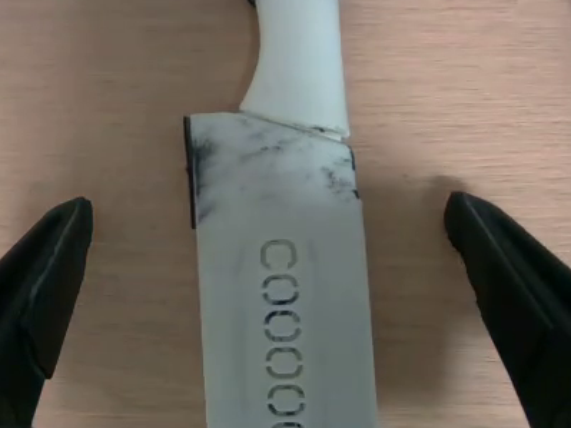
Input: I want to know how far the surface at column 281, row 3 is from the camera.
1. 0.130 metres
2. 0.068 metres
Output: 1. 0.130 metres
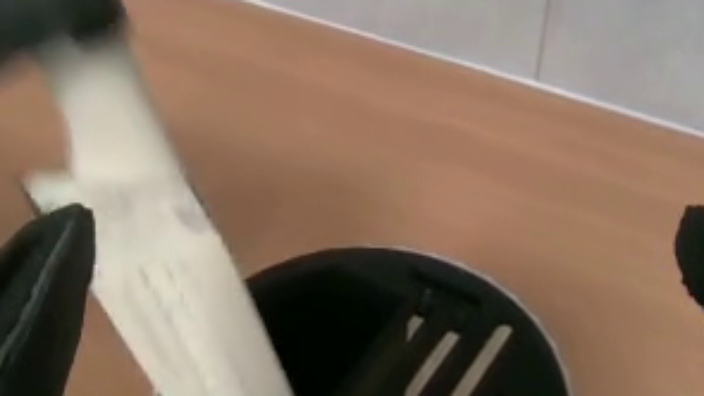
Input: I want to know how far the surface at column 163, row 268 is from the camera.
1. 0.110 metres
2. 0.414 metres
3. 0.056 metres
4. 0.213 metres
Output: 4. 0.213 metres
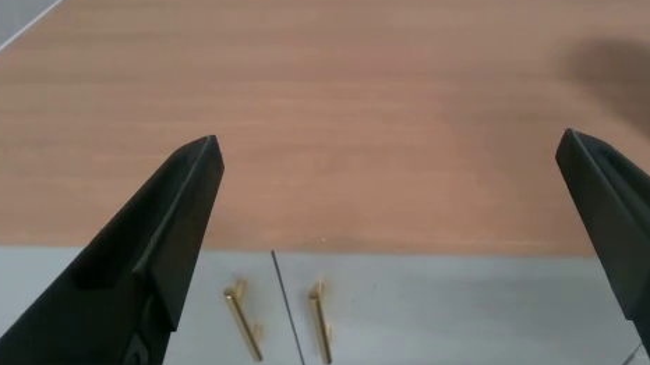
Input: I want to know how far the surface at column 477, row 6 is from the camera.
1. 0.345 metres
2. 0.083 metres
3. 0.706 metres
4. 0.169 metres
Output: 3. 0.706 metres
